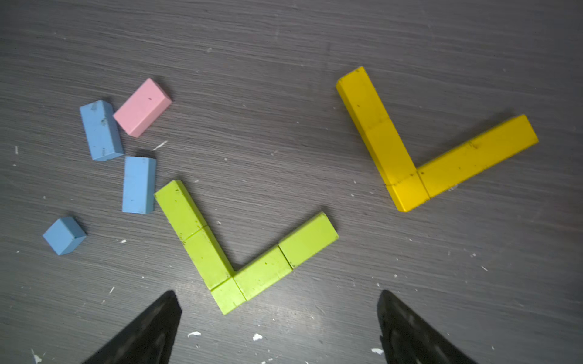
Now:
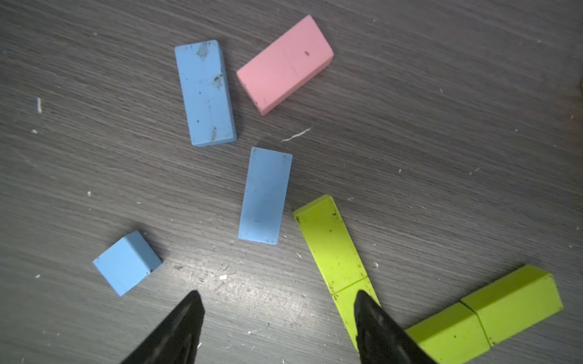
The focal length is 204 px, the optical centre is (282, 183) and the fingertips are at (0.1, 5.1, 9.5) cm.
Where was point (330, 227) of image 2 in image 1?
[175, 198]
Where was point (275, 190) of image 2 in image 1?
[141, 181]
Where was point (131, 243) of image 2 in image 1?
[64, 223]
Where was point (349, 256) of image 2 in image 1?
[189, 215]
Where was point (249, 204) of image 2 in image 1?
[126, 191]
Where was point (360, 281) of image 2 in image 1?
[198, 231]
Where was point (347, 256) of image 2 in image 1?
[188, 215]
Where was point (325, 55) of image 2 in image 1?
[160, 98]
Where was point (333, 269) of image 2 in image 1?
[180, 225]
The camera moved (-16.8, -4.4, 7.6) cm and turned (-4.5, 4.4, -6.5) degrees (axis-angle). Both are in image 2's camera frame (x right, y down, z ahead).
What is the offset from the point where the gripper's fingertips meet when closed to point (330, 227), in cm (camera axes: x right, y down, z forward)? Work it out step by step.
In image 1: (175, 198)
Lens distortion: small
Without the rotation = (175, 198) rotated by (4.5, -4.4, 6.5) degrees = (154, 169)
Parallax in x = 154 - 330 = -176 px
Pixels from centre = 154 - 282 = -128 px
Depth = (focal length * move right - pixels from centre * move ahead) / parallax = (204 * (-16.8) - (-128) * 7.6) / (-176) = (-3427.2 - (-972.8)) / (-176) = -2454.4 / (-176) = 13.9 cm
Right of the camera ~ 3.3 cm
Down from the camera ~ 2.8 cm
From the fingertips = (right, down, depth) - fingertips = (3.3, 2.8, 13.9) - (0.1, 5.1, 9.5) = (3.2, -2.3, 4.4) cm
Between the fingers? no
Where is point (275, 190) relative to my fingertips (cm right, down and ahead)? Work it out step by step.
In image 1: (141, 181)
Lens distortion: small
Without the rotation = (141, 181) rotated by (4.5, -4.4, 6.5) degrees = (118, 146)
Parallax in x = 118 - 275 = -157 px
Pixels from centre = 118 - 282 = -164 px
Depth = (focal length * move right - pixels from centre * move ahead) / parallax = (204 * (-16.8) - (-164) * 7.6) / (-157) = (-3427.2 - (-1246.4)) / (-157) = -2180.8 / (-157) = 13.9 cm
Right of the camera = (x - centre x) * depth / focal length = (275 - 282) * 13.9 / 204 = -0.5 cm
Down from the camera = (y - centre y) * depth / focal length = (190 - 183) * 13.9 / 204 = 0.5 cm
From the fingertips = (right, down, depth) - fingertips = (-0.5, 0.5, 13.9) - (0.1, 5.1, 9.5) = (-0.6, -4.6, 4.4) cm
Between the fingers? no
